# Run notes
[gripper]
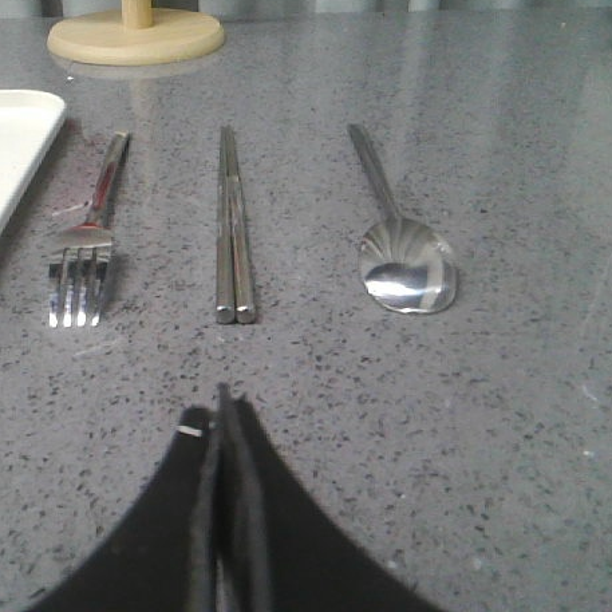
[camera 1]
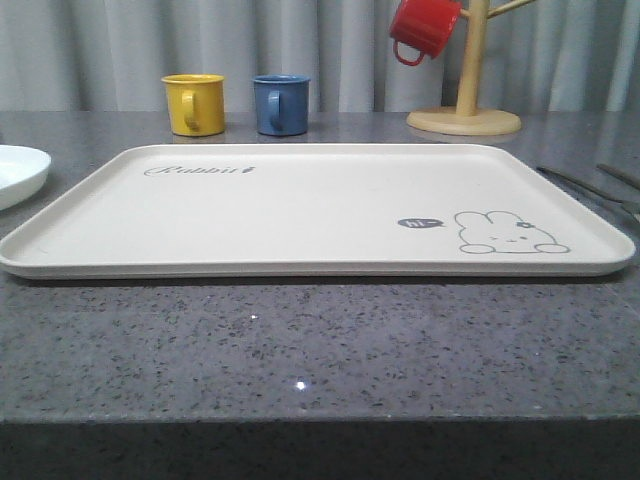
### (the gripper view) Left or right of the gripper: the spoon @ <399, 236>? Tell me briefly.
Should be right.

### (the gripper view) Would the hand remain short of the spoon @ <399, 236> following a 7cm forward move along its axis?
yes

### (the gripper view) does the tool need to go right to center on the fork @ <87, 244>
no

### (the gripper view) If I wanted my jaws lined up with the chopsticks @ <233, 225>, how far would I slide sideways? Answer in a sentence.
I'd say 0.7cm right.

